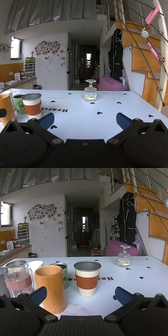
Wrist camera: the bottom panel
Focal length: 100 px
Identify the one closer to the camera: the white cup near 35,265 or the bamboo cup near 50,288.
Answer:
bamboo cup
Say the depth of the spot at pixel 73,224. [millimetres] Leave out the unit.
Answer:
4524
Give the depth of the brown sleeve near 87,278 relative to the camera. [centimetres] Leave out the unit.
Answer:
28
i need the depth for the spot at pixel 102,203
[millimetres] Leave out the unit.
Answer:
2543
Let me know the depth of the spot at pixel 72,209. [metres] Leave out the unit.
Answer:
4.32
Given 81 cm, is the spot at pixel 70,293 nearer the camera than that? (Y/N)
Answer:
Y.
